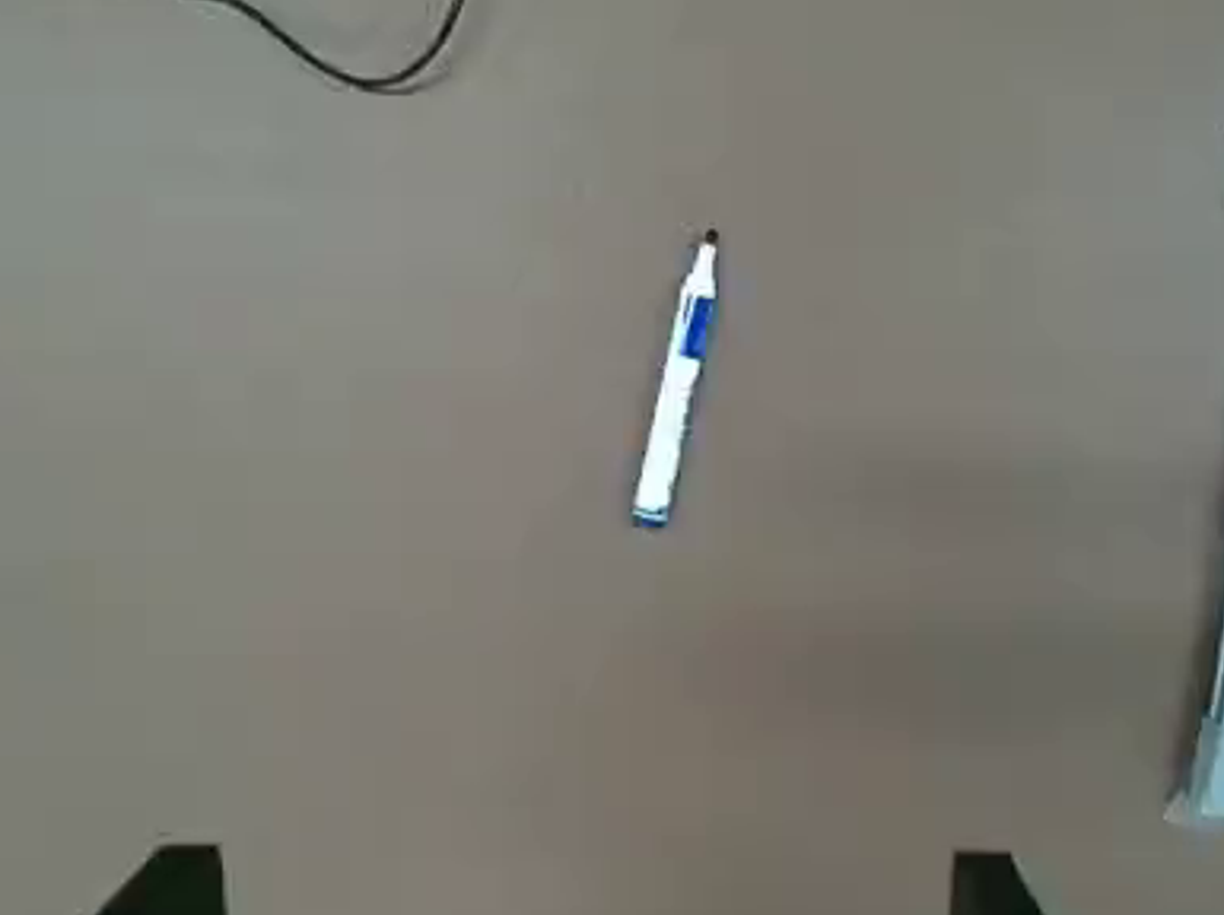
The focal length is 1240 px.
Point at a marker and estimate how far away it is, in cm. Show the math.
Pixel: (701, 290)
Edges: (647, 527), (713, 229)
Span in the image = sqrt((713 - 647)^2 + (527 - 229)^2) = 305 px
Physical span: about 13.7 cm
Depth = focal length * physical span / span in the image = 1240 * 13.7 / 305 = 55.7 cm
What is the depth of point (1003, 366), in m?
0.565
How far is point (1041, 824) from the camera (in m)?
0.591
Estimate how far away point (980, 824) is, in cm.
59.0
